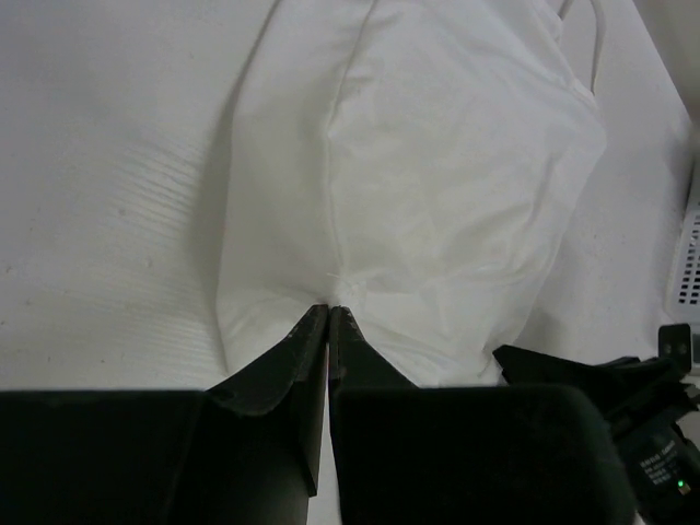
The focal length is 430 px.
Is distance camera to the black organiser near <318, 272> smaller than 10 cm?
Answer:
Not in the image.
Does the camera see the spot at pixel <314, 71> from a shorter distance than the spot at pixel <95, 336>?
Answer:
No.
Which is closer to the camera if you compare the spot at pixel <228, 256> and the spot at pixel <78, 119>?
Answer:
The spot at pixel <78, 119>.
